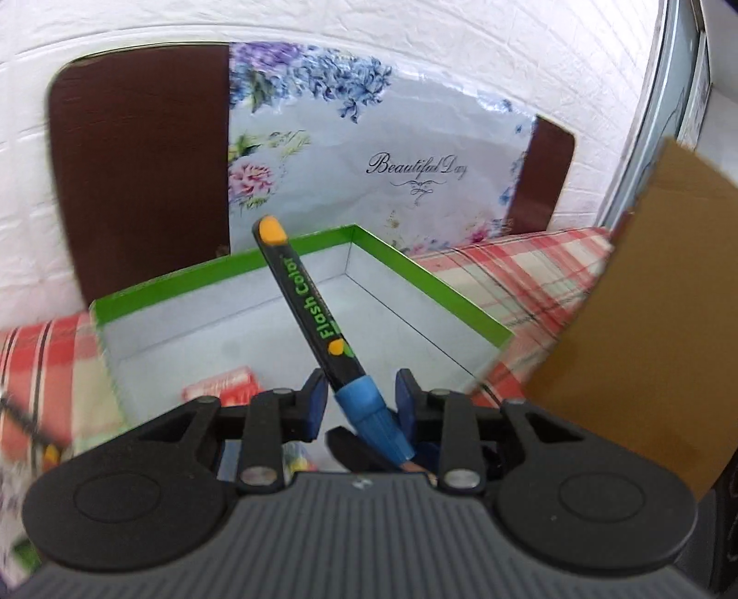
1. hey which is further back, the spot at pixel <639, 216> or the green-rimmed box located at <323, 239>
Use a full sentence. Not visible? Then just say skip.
Of the spot at pixel <639, 216> and the green-rimmed box located at <323, 239>, the one sitting further away is the green-rimmed box located at <323, 239>.
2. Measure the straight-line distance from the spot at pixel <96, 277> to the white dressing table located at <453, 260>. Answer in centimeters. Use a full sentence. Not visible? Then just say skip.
skip
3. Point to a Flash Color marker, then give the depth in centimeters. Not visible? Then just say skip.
<307, 304>, 13.6 cm
